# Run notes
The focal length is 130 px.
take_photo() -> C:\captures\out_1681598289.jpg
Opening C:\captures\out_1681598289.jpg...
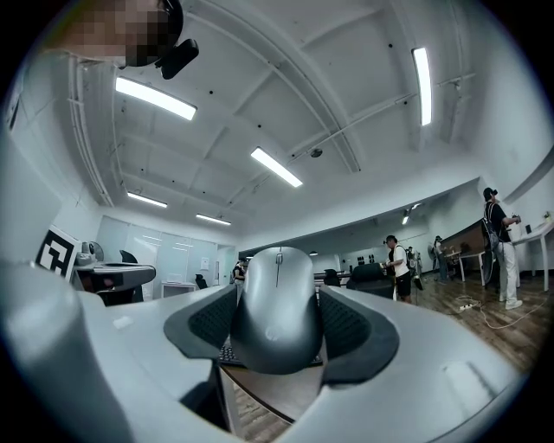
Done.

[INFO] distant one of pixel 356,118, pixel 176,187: Pixel 176,187
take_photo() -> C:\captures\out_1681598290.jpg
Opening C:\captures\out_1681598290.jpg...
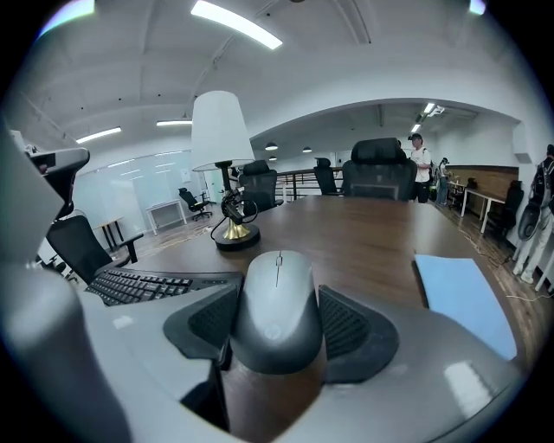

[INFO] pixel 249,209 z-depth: 6 ft
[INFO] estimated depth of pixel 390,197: 2 ft
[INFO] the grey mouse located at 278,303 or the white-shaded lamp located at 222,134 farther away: The white-shaded lamp
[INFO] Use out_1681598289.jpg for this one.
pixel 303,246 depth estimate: 21 ft
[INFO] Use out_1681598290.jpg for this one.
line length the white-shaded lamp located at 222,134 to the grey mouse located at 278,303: 1 ft
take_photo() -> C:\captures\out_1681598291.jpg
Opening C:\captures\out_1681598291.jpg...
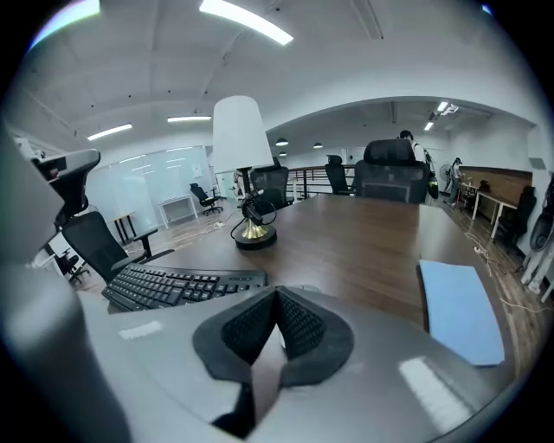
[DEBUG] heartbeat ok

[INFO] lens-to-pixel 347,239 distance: 1 ft
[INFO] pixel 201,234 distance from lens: 9 ft
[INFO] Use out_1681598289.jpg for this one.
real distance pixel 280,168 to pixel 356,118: 6 ft
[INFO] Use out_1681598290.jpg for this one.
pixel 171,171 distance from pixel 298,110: 15 ft
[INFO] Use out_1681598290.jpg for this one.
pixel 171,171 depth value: 12 ft
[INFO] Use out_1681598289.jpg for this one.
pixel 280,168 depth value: 7 ft
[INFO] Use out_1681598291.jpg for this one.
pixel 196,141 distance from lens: 13 ft
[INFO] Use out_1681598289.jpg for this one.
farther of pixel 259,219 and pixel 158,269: Pixel 259,219
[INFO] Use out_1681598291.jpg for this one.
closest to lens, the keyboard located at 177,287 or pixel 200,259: The keyboard located at 177,287
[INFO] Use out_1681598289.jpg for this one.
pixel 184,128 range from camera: 7 ft
